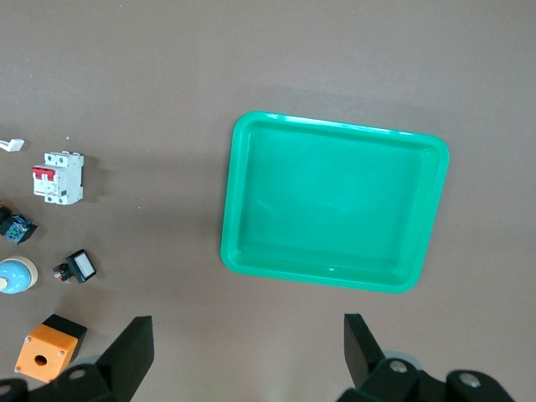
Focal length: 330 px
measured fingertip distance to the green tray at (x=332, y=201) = 39 cm
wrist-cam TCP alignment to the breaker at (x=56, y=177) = left 30 cm / up 6 cm
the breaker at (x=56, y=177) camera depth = 47 cm
